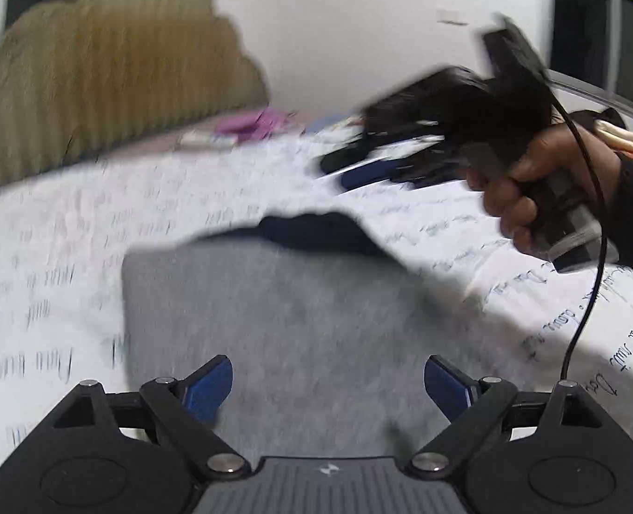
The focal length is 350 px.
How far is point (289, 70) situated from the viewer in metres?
1.951

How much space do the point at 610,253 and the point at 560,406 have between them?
0.156 metres

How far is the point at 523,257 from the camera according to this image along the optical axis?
0.336 meters

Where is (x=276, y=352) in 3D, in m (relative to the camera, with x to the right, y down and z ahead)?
(-0.022, 0.052, 0.184)

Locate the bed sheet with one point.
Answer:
(54,247)

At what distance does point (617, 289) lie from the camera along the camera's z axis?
0.277 meters

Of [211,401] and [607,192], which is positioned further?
[607,192]

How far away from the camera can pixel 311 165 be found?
1.964 ft

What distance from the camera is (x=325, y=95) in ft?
6.444

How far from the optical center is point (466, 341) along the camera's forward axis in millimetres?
191

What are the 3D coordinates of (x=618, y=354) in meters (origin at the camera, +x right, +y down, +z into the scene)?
(0.251, 0.077, 0.198)

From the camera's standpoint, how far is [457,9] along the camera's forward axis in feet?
4.996

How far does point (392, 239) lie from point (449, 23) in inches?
76.47

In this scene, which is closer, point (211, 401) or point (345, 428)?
point (211, 401)

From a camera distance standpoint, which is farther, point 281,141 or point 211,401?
point 281,141

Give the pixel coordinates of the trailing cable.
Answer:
[602,248]

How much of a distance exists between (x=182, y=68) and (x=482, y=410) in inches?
60.47

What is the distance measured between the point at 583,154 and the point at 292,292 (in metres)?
0.201

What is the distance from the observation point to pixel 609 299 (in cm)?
26.4
